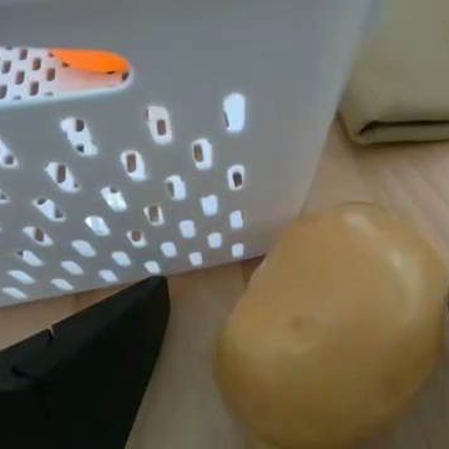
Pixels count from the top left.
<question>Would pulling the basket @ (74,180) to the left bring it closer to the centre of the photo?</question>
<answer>No.</answer>
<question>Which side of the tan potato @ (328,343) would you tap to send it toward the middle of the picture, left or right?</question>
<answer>Right.</answer>
